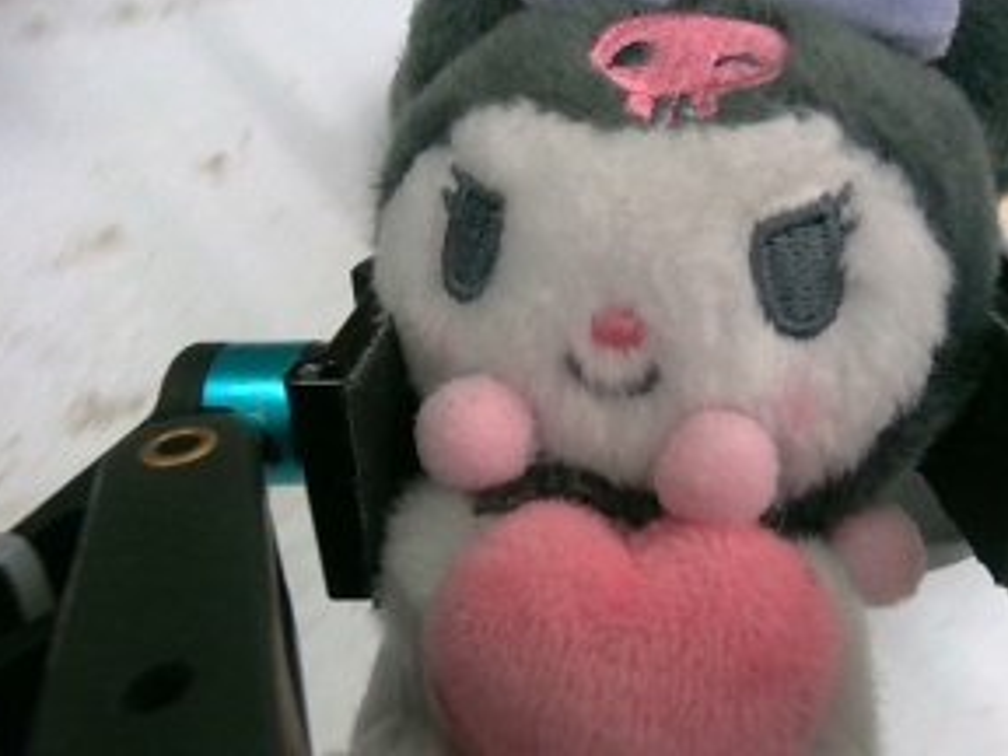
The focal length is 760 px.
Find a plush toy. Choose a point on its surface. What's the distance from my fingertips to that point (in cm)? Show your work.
Where the fingertips would meet: at (664, 379), depth: about 11.2 cm
Plush toy: at (726, 117), depth: about 7.4 cm
Forward = object depth - fingertip depth = 7.4 - 11.2 = -3.8 cm
Right of the fingertips: about 0.3 cm
Down from the fingertips: about -2.8 cm
Straight-line distance = sqrt(forward^2 + right^2 + down^2) = sqrt((-3.8)^2 + 0.3^2 + (-2.8)^2) = 4.7 cm
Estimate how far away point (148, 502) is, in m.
0.062
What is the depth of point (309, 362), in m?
0.079
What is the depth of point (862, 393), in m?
0.076
